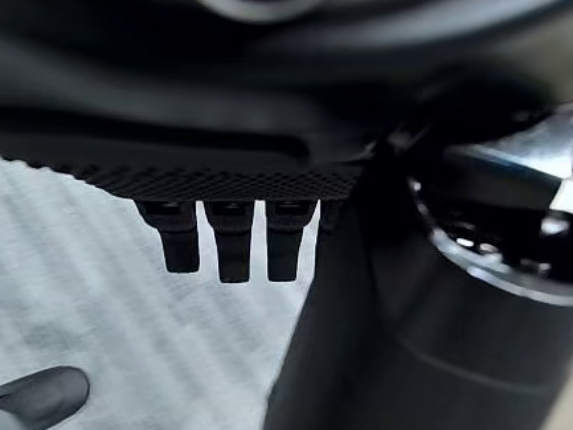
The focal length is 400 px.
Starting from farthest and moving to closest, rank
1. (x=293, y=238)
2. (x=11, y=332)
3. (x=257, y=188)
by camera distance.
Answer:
(x=11, y=332), (x=293, y=238), (x=257, y=188)

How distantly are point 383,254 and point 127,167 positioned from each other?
0.156 feet

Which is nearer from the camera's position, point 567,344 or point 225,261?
point 567,344

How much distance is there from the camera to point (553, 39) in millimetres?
54

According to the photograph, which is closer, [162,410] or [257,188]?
[257,188]

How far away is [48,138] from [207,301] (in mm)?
602

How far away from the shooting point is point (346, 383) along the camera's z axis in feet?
0.23

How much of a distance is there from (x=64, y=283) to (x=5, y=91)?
59.6 cm

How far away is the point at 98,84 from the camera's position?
58 mm

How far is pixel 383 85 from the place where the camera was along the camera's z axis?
0.06 metres

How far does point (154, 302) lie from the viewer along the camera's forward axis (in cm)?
60.6

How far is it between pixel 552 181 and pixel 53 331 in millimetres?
626

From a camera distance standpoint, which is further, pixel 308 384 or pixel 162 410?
pixel 162 410

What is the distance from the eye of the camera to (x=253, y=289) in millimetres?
675

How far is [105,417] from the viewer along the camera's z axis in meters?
0.54

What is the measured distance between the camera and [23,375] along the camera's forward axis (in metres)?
0.52

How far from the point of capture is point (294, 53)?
5.5 centimetres

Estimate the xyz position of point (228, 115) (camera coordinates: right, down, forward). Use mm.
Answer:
(-9, -15, 62)

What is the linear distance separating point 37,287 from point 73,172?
588 millimetres

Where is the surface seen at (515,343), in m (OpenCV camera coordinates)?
(0.035, 0.020, 0.061)

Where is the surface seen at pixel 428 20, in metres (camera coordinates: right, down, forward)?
(0.018, -0.024, 0.052)

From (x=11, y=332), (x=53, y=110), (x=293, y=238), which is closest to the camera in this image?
(x=53, y=110)

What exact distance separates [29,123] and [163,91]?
22 millimetres
